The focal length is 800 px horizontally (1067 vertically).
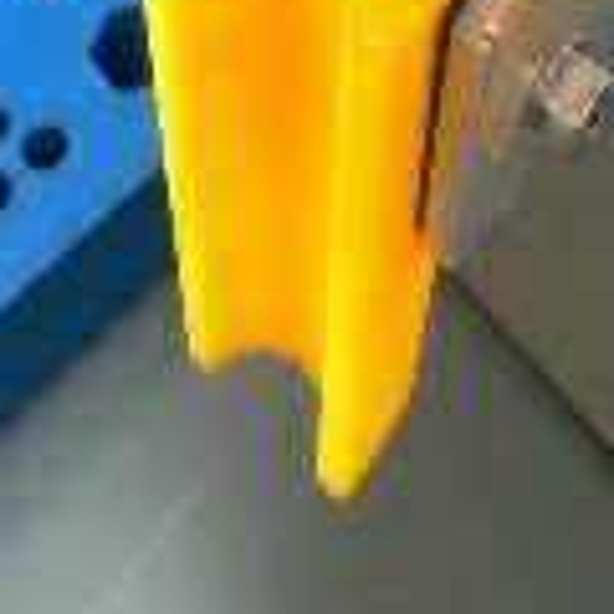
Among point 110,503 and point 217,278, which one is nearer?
point 217,278

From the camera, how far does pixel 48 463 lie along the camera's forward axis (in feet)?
1.03

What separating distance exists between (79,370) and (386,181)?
0.24m

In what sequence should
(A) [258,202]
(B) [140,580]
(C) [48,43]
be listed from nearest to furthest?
(A) [258,202] → (B) [140,580] → (C) [48,43]

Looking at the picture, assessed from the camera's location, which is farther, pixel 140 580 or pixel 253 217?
pixel 140 580

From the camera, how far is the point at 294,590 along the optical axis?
29.6cm

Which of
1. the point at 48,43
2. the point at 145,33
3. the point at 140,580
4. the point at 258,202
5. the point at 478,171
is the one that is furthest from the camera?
the point at 145,33

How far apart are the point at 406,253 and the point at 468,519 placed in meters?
0.19

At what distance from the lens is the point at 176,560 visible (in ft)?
0.98

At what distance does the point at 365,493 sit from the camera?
31.2cm

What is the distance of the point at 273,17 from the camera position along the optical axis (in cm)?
12.9

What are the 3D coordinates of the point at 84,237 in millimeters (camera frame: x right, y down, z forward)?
(-84, -20, 300)

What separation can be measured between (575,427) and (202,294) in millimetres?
208

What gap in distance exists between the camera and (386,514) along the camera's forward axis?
30.9cm

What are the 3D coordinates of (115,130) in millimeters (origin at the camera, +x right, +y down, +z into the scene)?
(-77, -53, 319)

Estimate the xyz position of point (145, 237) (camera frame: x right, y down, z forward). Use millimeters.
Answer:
(-66, -22, 328)

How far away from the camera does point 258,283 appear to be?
0.554 ft

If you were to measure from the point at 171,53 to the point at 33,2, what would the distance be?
24.8 cm

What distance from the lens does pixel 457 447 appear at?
320 mm

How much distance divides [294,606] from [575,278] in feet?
0.47

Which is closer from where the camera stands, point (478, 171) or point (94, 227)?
point (478, 171)

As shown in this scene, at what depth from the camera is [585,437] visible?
323mm

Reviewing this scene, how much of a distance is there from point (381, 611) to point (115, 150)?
0.17 metres
